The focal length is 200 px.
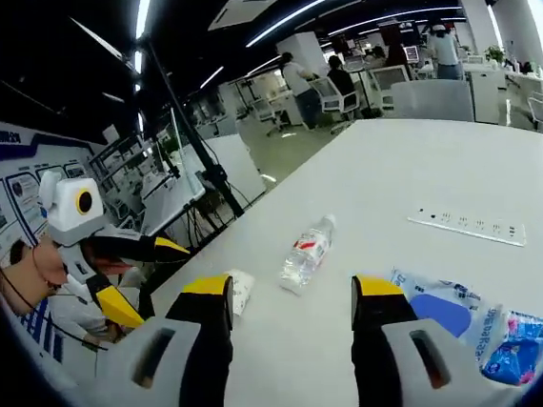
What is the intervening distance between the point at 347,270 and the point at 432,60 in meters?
2.747

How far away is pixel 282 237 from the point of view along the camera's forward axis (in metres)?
0.491

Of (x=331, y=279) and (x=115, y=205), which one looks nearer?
(x=331, y=279)

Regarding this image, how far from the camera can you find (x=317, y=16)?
3.497 metres

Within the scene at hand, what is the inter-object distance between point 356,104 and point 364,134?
222.2 cm

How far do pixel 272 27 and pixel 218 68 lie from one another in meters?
1.840

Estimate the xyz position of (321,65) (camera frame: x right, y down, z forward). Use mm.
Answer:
(1291, -3710, 4365)

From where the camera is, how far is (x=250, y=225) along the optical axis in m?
0.590

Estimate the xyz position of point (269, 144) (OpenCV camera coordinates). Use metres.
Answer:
(-0.057, -1.198, 3.971)

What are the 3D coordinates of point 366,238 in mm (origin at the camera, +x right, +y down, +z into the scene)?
(191, 75, 373)

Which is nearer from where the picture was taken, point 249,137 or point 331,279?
point 331,279

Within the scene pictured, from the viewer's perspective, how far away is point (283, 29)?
12.582 feet

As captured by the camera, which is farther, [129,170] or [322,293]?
[129,170]

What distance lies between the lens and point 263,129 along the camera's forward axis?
470.0cm

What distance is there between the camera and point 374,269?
1.023 feet

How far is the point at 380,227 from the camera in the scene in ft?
1.234

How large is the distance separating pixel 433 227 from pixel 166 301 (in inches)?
26.49

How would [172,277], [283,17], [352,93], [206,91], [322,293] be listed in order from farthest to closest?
[206,91]
[283,17]
[352,93]
[172,277]
[322,293]

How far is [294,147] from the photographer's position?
3228mm

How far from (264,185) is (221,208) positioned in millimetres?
589

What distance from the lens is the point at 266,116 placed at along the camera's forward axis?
4513 mm

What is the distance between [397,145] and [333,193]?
32.4 cm

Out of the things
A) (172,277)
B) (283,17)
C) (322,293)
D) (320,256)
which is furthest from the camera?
(283,17)
